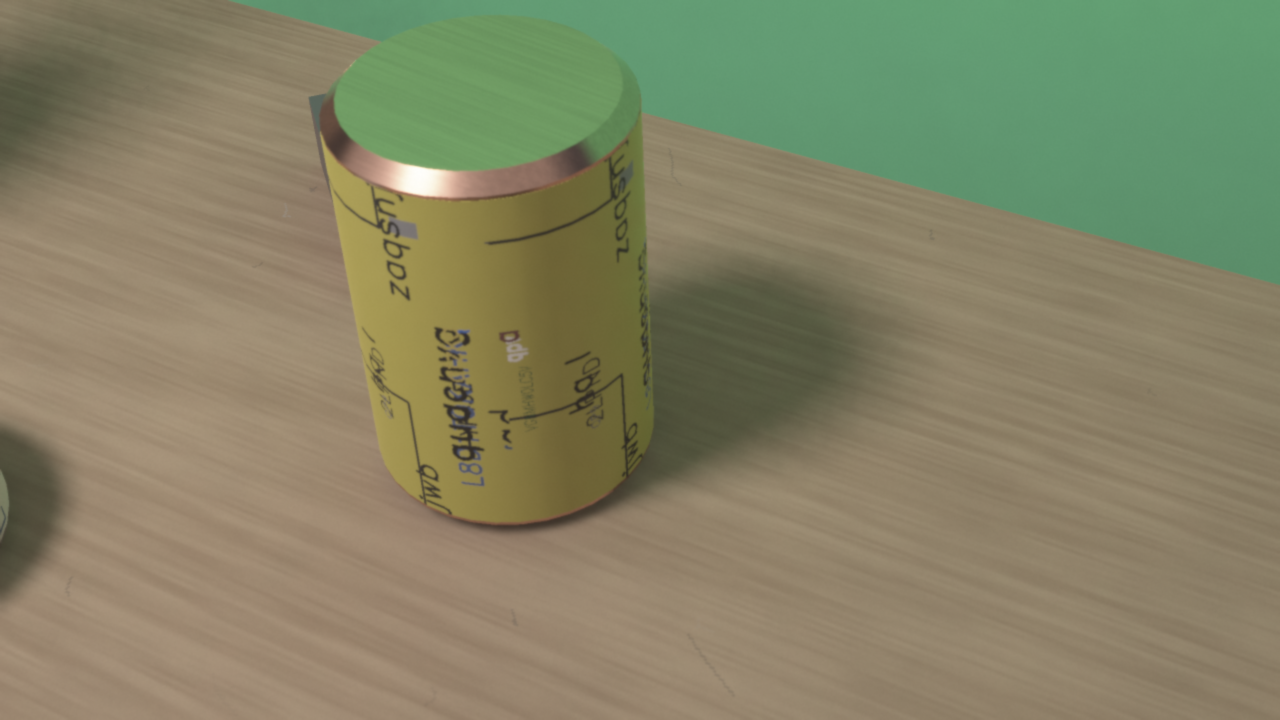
Out of pixel <29, 319> and pixel <449, 385>, the one further from the camera is pixel <29, 319>.
Checking the can @ <497, 262> against pixel <889, 389>, the farther from the camera turns out to be pixel <889, 389>.
The distance from the camera to pixel <453, 397> is 40.3 cm.
The range from the camera to pixel <969, 636> is 40.3 cm.
In camera coordinates, pixel <349, 608> has a depth of 41.6 cm.
The estimated depth of pixel <490, 367> from the camera is 39.5 cm.
In the real scene, the can @ <497, 262> and pixel <449, 385> are separated by 4.0 cm, point to point.
